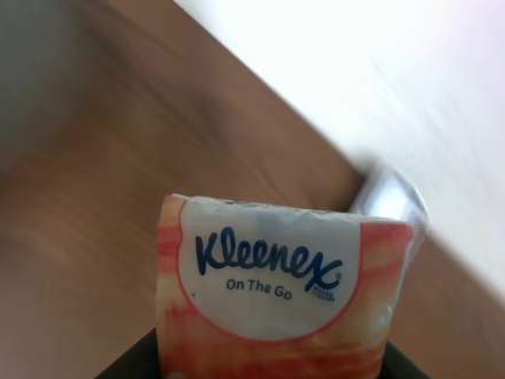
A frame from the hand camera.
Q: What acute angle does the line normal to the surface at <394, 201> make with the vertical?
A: ~15°
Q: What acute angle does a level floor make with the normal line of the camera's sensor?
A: ~55°
